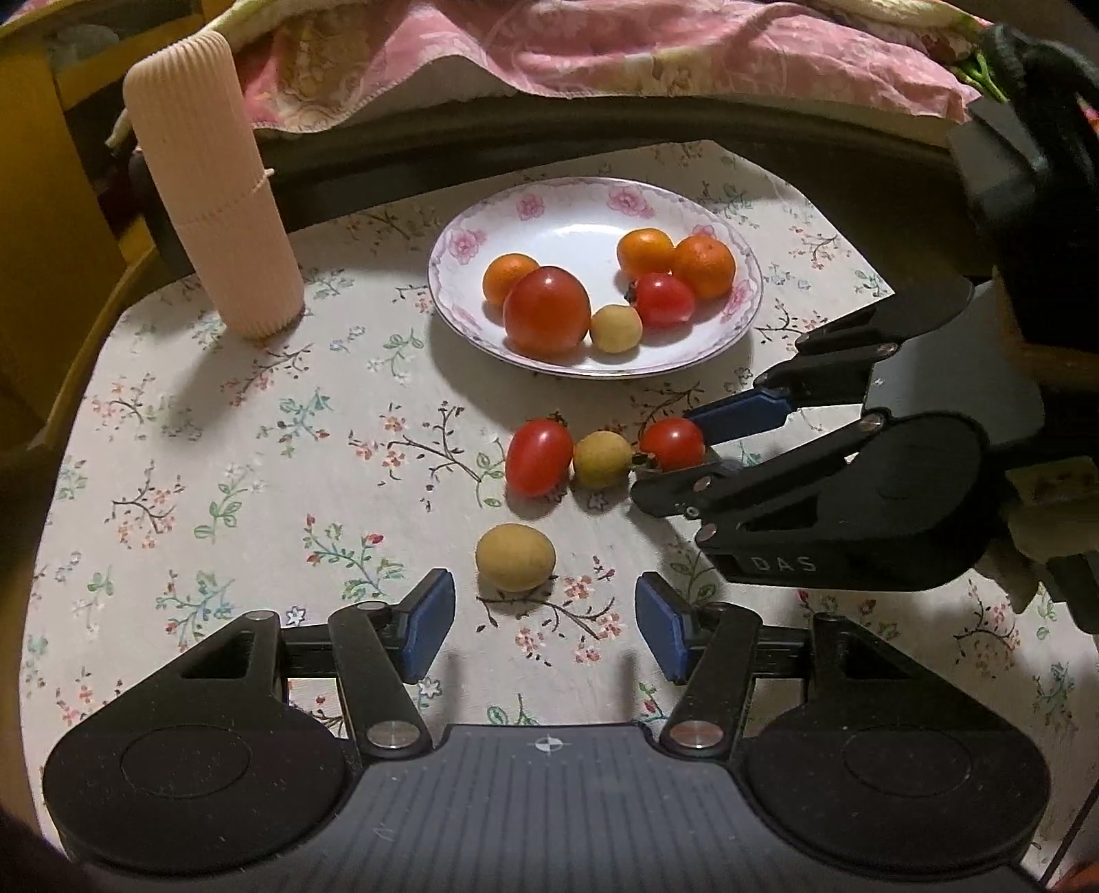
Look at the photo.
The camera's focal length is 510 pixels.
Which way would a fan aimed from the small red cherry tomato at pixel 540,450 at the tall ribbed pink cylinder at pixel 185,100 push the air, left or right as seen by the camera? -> left
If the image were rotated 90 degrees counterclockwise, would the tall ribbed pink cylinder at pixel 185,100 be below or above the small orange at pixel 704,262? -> below
